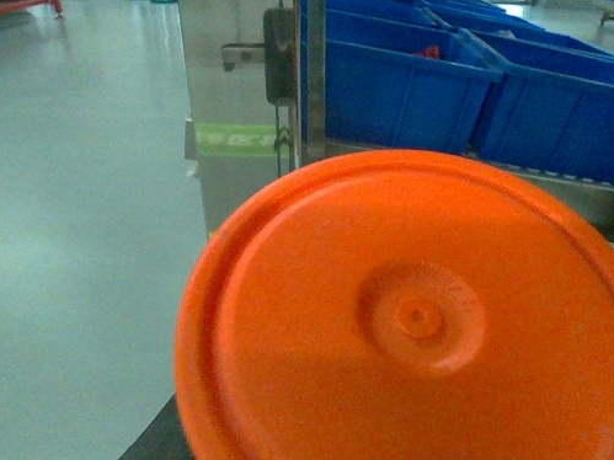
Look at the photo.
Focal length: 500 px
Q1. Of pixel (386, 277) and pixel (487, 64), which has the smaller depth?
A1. Pixel (386, 277) is nearer.

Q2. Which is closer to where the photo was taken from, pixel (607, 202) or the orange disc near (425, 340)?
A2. The orange disc near (425, 340), it seems.

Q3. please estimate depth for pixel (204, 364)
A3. Somewhere near 2.9 in.

